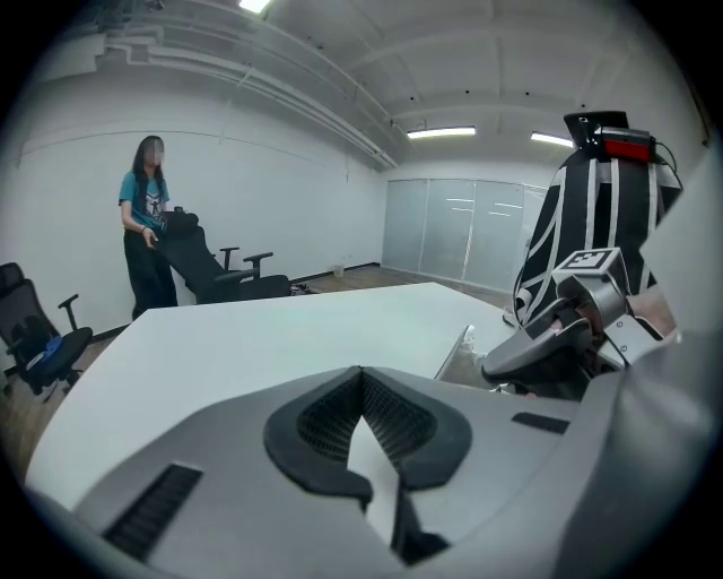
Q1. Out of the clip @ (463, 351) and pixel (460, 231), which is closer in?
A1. The clip @ (463, 351)

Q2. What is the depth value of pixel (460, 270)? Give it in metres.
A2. 3.57m

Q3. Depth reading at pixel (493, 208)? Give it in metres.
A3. 2.84m

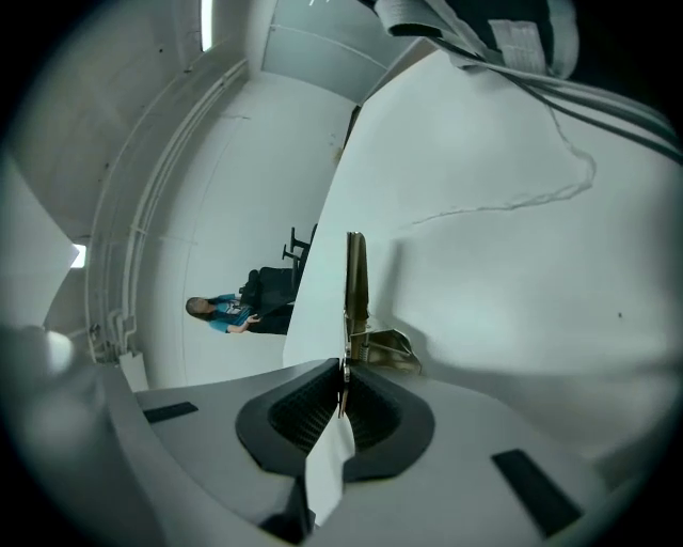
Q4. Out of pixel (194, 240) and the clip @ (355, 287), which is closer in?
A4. The clip @ (355, 287)

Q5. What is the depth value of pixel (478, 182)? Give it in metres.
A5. 0.09m

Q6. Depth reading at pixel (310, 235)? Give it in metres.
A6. 2.53m

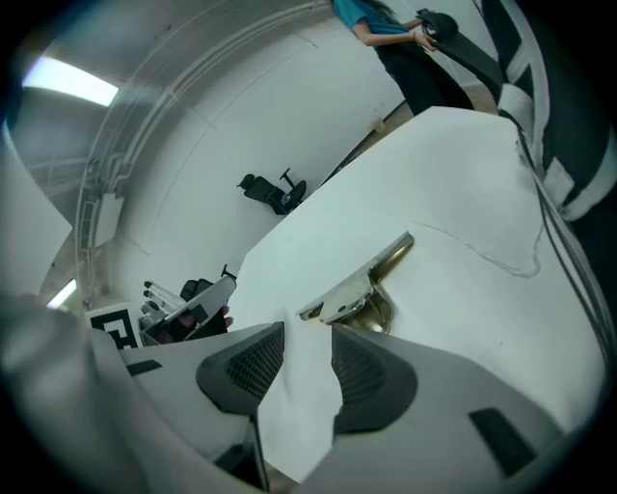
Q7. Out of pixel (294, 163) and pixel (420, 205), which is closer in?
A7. Pixel (420, 205)

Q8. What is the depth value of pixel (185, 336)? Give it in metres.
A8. 0.13m

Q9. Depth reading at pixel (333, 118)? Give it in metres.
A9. 1.99m

